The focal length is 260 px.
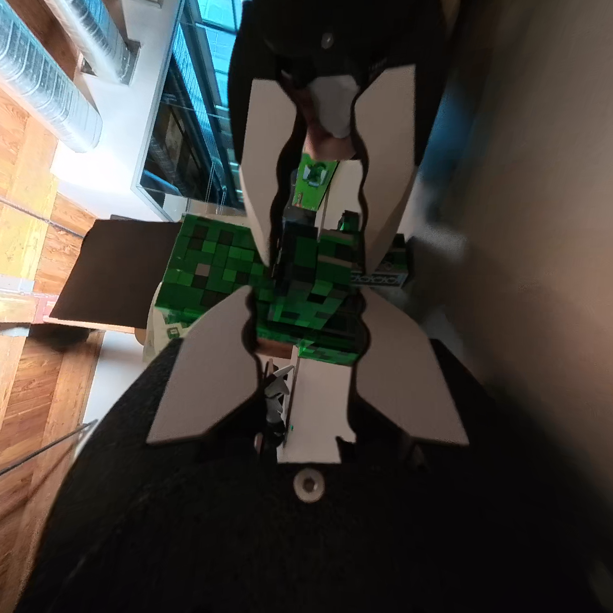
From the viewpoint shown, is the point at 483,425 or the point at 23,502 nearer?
the point at 483,425

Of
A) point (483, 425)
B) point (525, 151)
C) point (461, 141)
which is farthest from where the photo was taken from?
point (461, 141)

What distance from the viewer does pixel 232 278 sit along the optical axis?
15.9cm

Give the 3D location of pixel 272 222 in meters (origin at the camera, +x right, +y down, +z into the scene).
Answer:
(-0.018, -0.045, 0.139)

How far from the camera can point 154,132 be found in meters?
3.916

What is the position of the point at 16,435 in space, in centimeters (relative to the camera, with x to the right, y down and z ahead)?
(-339.7, 151.4, 301.5)

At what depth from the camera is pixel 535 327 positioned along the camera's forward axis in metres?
0.078

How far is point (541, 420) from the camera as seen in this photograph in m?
0.071

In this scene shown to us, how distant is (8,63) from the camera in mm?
1728

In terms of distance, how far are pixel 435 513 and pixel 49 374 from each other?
4.737 meters

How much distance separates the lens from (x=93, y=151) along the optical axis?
2.564 metres

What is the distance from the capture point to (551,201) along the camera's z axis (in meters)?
0.080

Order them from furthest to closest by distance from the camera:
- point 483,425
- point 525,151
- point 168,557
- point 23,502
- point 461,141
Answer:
point 23,502, point 461,141, point 525,151, point 483,425, point 168,557

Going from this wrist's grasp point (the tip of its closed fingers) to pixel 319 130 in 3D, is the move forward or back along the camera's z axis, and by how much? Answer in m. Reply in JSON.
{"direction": "forward", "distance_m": 0.022}

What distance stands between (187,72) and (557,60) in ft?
18.035

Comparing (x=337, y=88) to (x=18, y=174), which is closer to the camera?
(x=337, y=88)

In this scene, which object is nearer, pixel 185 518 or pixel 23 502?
pixel 185 518

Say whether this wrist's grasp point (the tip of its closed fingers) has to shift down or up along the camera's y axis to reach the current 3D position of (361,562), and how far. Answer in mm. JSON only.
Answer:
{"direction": "down", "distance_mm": 49}

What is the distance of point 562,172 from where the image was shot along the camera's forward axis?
78 millimetres

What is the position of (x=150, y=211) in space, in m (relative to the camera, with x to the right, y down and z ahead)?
(-1.879, -1.151, 3.105)

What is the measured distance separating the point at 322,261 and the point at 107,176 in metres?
3.426

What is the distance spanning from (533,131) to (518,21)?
0.059 m

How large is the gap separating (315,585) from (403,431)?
0.114ft

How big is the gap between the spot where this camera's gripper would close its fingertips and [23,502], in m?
5.381

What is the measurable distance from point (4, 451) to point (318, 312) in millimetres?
4699

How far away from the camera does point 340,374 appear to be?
0.254m

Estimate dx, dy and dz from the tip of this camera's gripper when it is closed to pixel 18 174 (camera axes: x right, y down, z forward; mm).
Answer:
(-2740, -1249, 2307)
